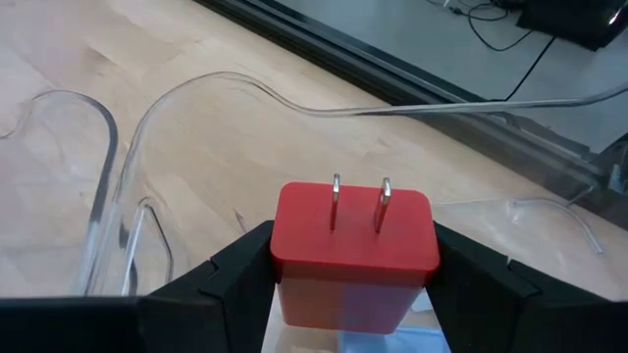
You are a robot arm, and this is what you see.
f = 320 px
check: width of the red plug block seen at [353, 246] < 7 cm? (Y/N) Y
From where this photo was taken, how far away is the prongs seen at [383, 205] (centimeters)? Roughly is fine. 8
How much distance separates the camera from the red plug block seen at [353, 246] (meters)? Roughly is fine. 0.08
